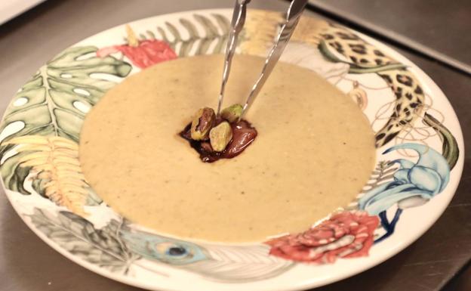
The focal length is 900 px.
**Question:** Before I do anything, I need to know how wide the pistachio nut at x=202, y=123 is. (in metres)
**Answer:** 0.011 metres

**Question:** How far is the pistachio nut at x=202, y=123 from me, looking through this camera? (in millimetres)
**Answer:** 467 millimetres

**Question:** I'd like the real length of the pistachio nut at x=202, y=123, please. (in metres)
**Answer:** 0.018 metres

